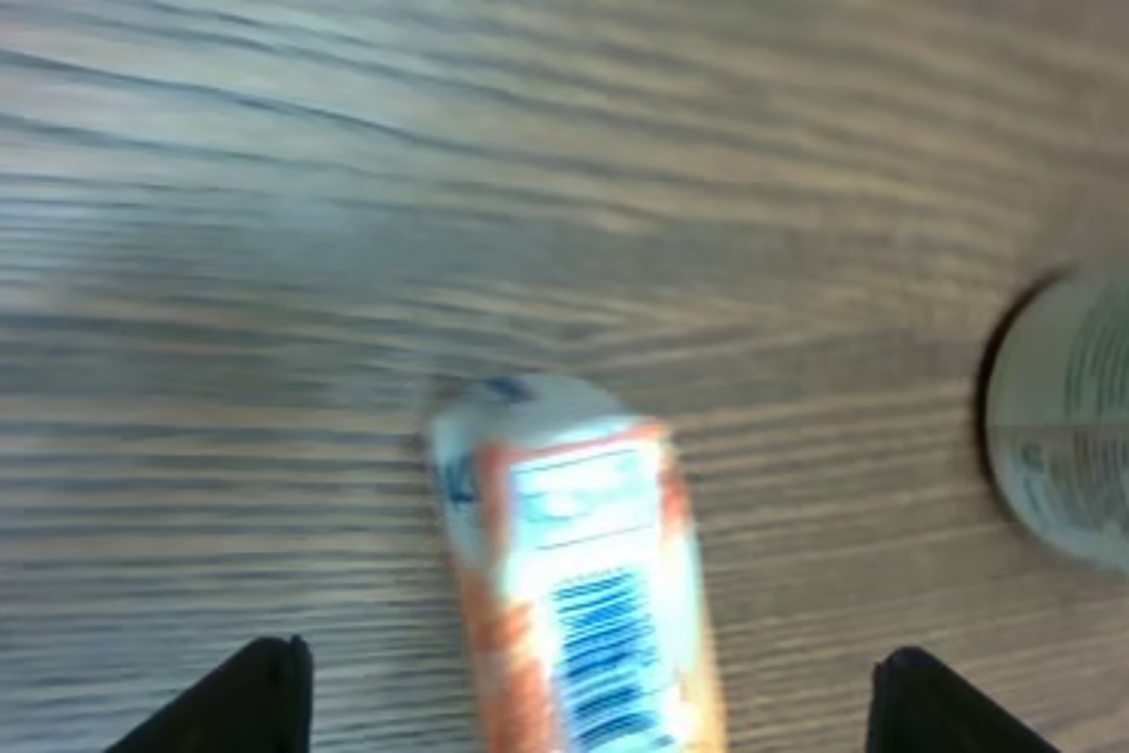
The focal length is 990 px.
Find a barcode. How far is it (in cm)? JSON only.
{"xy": [611, 648], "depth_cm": 12.9}
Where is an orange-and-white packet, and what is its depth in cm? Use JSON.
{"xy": [562, 493], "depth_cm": 12.7}
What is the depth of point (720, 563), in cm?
19.5
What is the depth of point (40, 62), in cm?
14.9
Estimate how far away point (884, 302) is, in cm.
20.9
